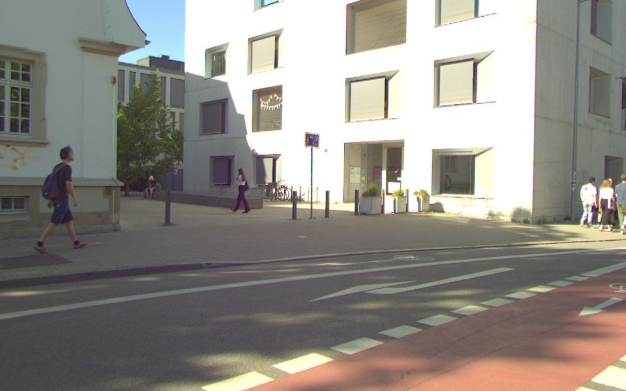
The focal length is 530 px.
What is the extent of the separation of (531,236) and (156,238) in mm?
10668

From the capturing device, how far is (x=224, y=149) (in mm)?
33348

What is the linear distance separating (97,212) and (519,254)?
939 cm

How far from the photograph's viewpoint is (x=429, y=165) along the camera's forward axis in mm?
23032

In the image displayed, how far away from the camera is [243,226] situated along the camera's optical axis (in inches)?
565

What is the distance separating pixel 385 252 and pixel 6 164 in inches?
324

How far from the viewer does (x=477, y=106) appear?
70.4 ft

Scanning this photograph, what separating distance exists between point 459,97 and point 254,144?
12979 millimetres

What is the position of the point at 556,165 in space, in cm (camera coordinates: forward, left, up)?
(2124, -927, 113)

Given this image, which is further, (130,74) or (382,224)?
(130,74)

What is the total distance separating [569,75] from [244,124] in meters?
17.4

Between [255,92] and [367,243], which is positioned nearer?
[367,243]

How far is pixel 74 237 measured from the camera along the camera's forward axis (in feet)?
32.4

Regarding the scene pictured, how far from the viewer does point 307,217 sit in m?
17.4

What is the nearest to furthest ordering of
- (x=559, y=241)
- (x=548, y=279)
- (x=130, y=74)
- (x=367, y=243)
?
1. (x=548, y=279)
2. (x=367, y=243)
3. (x=559, y=241)
4. (x=130, y=74)

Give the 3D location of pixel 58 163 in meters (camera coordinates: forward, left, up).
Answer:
(9.59, 4.74, 0.57)

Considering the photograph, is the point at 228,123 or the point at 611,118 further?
the point at 228,123

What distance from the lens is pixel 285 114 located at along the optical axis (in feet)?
96.2

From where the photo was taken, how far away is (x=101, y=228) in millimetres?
12082

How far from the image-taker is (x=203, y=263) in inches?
369

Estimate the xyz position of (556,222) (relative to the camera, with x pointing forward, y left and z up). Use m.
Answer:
(20.16, -8.75, -0.94)

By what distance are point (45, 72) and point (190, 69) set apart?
25637mm

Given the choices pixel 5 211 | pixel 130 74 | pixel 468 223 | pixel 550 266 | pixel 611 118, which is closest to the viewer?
pixel 550 266
